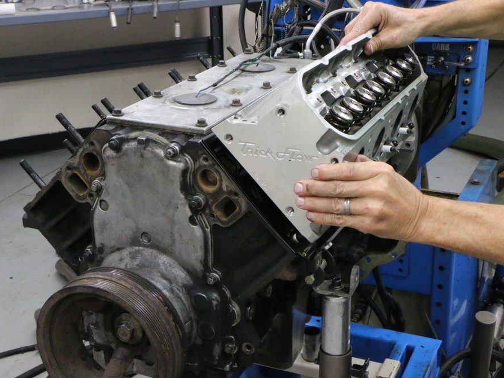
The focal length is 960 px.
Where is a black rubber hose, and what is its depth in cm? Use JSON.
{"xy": [463, 357], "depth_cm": 175.9}
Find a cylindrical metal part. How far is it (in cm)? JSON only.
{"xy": [336, 325], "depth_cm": 139.6}
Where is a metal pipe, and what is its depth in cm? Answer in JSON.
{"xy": [311, 343], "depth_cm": 155.3}
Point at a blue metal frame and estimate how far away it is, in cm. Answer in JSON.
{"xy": [447, 272], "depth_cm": 180.1}
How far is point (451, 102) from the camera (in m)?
1.892
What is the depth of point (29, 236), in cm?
258.1
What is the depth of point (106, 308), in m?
1.369
